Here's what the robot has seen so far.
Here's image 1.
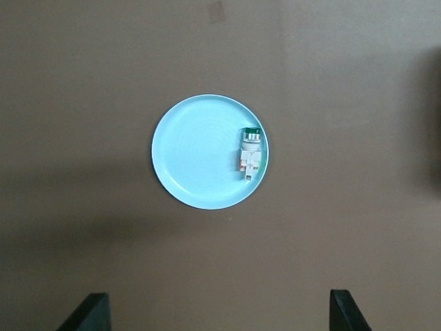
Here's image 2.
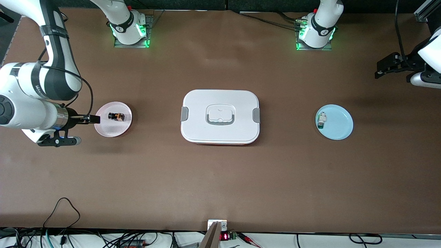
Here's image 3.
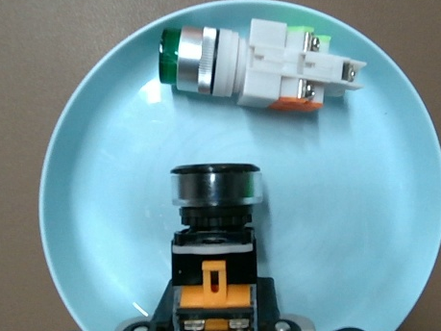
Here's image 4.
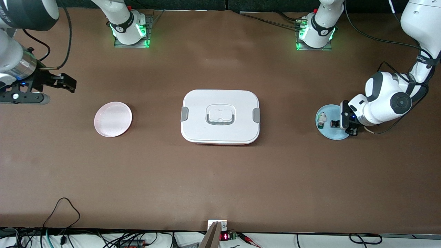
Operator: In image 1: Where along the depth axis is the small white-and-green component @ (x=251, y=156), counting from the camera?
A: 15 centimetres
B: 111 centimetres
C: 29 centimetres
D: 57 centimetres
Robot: D
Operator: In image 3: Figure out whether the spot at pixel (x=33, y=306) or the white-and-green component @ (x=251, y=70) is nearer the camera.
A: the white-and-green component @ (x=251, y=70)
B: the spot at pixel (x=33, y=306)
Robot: A
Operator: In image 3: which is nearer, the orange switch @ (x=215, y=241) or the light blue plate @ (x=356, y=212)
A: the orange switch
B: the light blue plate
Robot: A
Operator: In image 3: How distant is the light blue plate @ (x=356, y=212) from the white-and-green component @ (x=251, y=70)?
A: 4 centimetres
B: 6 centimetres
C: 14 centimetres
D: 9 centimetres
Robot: D
